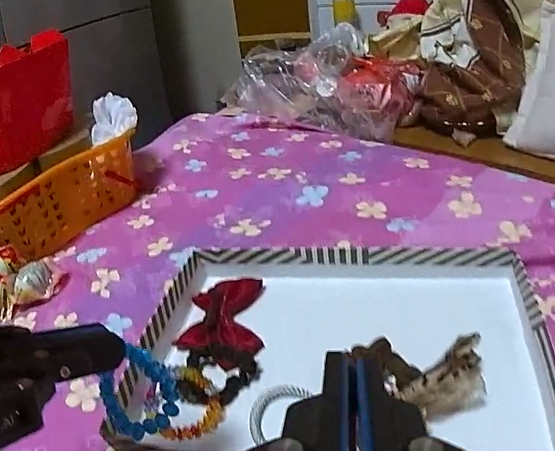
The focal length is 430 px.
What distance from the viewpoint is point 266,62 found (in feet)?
3.00

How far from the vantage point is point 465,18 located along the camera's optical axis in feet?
2.49

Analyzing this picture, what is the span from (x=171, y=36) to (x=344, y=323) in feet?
5.62

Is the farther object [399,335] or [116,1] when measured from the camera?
[116,1]

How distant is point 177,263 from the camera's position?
500 millimetres

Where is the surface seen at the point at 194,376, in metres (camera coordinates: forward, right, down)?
(0.318, -0.069, 0.118)

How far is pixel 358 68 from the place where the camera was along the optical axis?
919 mm

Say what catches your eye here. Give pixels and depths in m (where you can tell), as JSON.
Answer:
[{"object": "striped box lid", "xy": [543, 330], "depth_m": 0.273}, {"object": "blue bead bracelet", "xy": [138, 396]}]

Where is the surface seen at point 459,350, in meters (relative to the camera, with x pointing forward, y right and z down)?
(0.265, 0.125, 0.087)

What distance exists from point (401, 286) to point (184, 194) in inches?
15.23

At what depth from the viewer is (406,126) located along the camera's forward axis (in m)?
0.87

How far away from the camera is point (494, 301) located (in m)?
0.35

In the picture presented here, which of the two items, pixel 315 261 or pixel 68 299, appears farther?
pixel 68 299

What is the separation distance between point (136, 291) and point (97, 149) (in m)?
0.25

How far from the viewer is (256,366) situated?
32.9 centimetres

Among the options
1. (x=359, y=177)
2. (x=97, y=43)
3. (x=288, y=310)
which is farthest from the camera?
(x=97, y=43)

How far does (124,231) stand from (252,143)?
0.32 m

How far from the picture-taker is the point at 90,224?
24.73 inches
